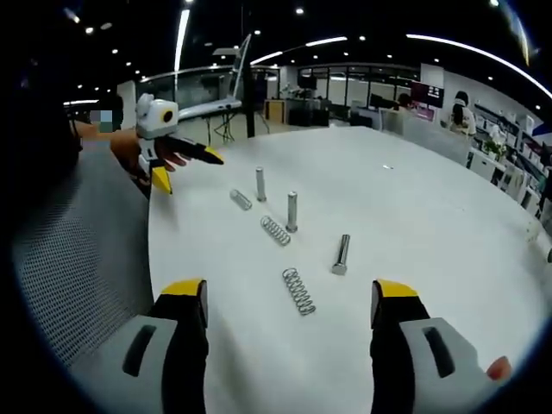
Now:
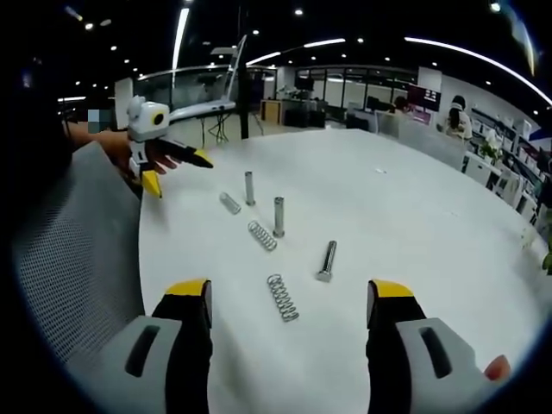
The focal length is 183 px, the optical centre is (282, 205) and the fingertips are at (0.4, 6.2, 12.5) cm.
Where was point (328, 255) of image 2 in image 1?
[342, 248]
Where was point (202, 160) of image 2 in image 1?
[212, 157]
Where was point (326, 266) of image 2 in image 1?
[340, 259]
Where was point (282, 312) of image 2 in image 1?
[299, 306]
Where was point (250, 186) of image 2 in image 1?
[261, 183]
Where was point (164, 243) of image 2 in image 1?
[174, 241]
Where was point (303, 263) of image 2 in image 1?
[317, 257]
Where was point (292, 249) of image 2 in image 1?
[306, 243]
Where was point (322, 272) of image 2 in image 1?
[337, 265]
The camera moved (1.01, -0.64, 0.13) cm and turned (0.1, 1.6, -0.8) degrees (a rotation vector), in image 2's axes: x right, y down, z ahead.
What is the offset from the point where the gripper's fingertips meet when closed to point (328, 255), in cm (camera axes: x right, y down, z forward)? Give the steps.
Match in image 1: (342, 248)
Lens distortion: small
With the camera's turn undone = (342, 248) rotated by (-0.1, -1.6, 0.8) degrees = (336, 249)
Disparity in x = 336 - 328 = 8 px, too small to triangulate
Depth by eye ≈ 21.2 cm
Right of the camera ≈ 5.6 cm
Down from the camera ≈ 6.0 cm
Offset = (right, down, depth) - fingertips = (5.6, 6.0, 21.2) - (0.4, 6.2, 12.5) = (5.2, -0.2, 8.7) cm
If I closed now, would that point be between the fingertips? no
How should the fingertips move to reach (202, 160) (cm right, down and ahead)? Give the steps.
Match in image 1: (212, 157)
Lens distortion: small
With the camera's turn undone = (212, 157) rotated by (-0.1, -1.6, 0.8) degrees = (207, 156)
Disparity in x = 207 - 202 = 5 px, too small to triangulate
Depth by eye ≈ 29.2 cm
Right of the camera ≈ -14.0 cm
Down from the camera ≈ -7.8 cm
Offset = (right, down, depth) - fingertips = (-14.0, -7.8, 29.2) - (0.4, 6.2, 12.5) = (-14.4, -14.0, 16.7) cm
If I closed now, would that point be between the fingertips? no
